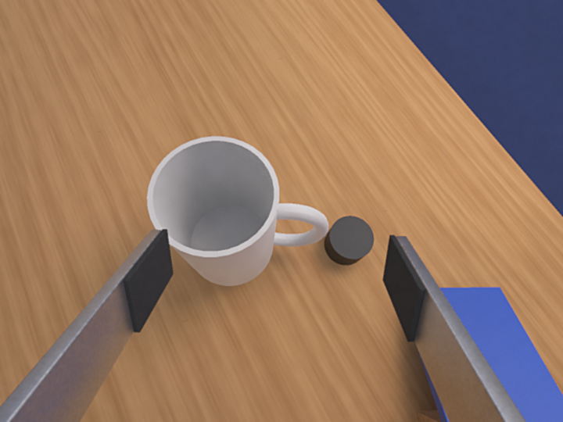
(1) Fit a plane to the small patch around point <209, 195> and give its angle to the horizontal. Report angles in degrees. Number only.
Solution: 90
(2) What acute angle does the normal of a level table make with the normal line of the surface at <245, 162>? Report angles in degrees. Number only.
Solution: 90
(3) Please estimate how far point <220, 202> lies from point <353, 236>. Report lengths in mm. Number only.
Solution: 116
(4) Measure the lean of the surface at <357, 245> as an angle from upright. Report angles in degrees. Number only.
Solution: 90
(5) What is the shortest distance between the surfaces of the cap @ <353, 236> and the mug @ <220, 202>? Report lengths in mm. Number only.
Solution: 17
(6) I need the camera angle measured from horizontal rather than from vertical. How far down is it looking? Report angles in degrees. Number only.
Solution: 70
